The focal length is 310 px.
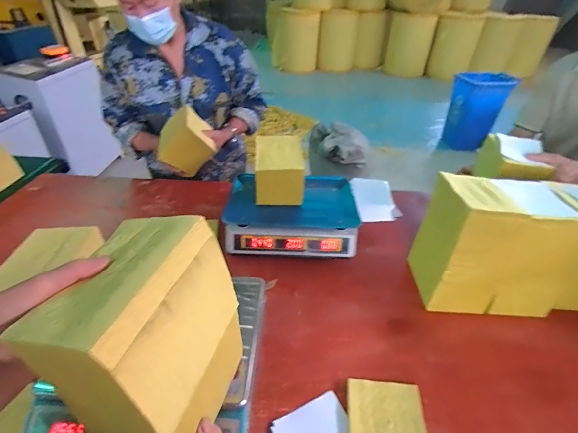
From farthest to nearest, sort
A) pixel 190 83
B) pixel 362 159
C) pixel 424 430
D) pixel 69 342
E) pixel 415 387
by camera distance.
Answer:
1. pixel 362 159
2. pixel 190 83
3. pixel 415 387
4. pixel 424 430
5. pixel 69 342

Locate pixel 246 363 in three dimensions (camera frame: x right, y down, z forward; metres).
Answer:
(-0.062, 0.217, 0.462)

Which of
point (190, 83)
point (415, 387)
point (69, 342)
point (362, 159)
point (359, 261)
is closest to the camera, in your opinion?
point (69, 342)

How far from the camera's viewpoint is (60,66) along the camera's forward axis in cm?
198.1

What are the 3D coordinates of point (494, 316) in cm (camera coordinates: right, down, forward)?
(42.3, 20.7, 64.5)

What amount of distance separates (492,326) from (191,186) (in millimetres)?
900

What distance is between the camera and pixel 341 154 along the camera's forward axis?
68.04 inches

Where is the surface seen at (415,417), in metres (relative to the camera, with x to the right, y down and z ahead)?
(0.199, 0.318, 0.494)

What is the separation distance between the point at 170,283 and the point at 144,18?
2.834ft

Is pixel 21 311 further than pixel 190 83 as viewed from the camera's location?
No

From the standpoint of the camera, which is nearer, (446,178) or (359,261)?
(446,178)

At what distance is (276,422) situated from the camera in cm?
48.4

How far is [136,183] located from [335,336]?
0.801 m

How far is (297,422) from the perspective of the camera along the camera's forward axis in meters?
0.483

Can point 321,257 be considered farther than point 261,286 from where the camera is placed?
Yes

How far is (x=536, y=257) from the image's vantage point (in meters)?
0.593

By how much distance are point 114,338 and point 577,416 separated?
2.240 ft

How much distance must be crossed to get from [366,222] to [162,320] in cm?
70.8

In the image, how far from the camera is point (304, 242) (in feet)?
2.447

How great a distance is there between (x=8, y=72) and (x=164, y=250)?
2109mm

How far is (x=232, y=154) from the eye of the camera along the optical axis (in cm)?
119.1

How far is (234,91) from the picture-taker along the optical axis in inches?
43.61

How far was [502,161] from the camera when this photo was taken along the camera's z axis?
2.515 feet
